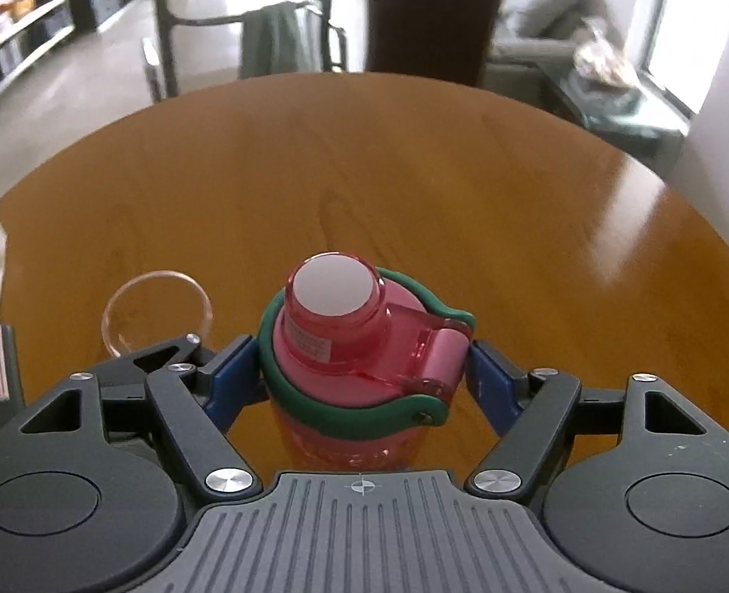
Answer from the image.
The surface at (116,113): less than 3 m from camera?
Yes
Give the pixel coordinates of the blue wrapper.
Can't see any blue wrapper
Locate a bottle cap with one point.
(340,337)
